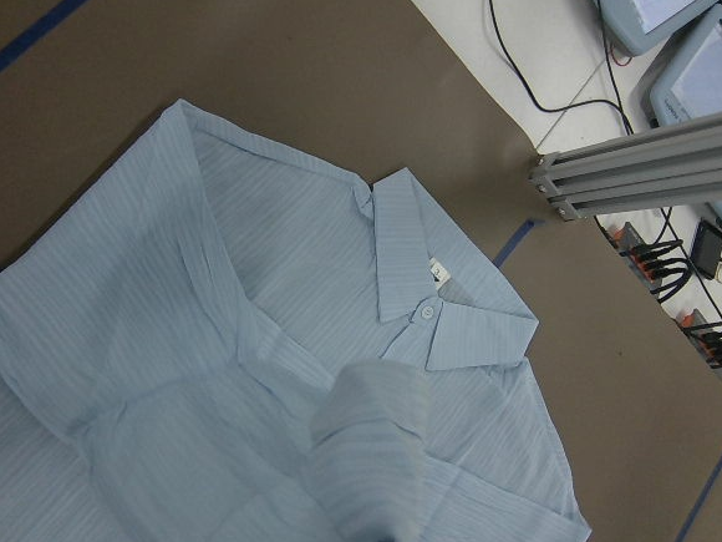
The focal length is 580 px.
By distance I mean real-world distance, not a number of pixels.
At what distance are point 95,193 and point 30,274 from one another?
0.070 metres

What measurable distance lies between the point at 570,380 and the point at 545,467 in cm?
9.1

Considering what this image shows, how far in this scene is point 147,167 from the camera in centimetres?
42.6

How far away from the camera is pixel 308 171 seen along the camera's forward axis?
0.479m

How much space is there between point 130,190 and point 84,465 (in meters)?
0.198

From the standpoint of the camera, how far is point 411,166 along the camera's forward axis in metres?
0.520

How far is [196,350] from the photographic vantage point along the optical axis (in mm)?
438

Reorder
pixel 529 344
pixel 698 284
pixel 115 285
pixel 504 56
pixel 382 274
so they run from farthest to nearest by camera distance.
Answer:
1. pixel 698 284
2. pixel 504 56
3. pixel 529 344
4. pixel 382 274
5. pixel 115 285

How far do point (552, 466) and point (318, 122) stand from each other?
404 millimetres

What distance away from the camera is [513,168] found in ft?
1.856

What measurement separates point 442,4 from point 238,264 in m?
0.407

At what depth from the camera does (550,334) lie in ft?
1.917

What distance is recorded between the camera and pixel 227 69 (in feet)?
1.483

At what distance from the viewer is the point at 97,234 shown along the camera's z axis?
1.347 feet

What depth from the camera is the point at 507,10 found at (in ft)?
2.279

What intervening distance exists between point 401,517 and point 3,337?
330 millimetres

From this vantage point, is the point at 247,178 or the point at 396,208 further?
the point at 396,208

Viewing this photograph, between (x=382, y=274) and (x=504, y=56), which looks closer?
(x=382, y=274)

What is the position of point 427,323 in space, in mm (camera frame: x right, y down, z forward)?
(60, 47, 523)

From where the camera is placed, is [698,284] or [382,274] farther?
[698,284]

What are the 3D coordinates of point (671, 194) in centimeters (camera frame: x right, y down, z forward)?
(25.5, -6.2, 47.8)

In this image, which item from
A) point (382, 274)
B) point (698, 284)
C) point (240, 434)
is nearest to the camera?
point (240, 434)

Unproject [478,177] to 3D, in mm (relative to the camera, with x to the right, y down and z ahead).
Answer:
(111, -89, 550)
